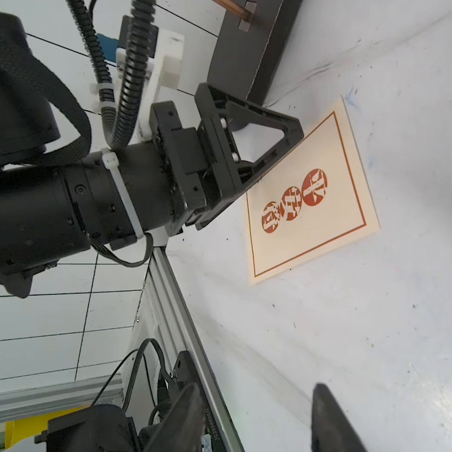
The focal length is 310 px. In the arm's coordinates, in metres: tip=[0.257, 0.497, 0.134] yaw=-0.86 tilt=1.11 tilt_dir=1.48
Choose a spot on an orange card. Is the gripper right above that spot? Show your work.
Orange card: pixel (311, 213)
Going straight down, the gripper lands at: (434, 363)
Offset right in the image ≈ -0.078 m
Offset up in the image ≈ 0.091 m
Image right, in the arm's axes = (cos(yaw), sin(yaw)) = (cos(-0.86), sin(-0.86)) = (0.652, -0.758)
Image up, in the arm's axes = (-sin(yaw), cos(yaw)) = (0.758, 0.652)
Move = offset right × image right + offset up × image up = -0.078 × (0.652, -0.758) + 0.091 × (0.758, 0.652) = (0.018, 0.118) m
Goal = tip + move = (0.257, 0.497) + (0.018, 0.118) = (0.275, 0.615) m
Length of the move = √(0.018² + 0.118²) = 0.119 m
Lined up (within 0.02 m)? 0.119 ≥ 0.02, so no
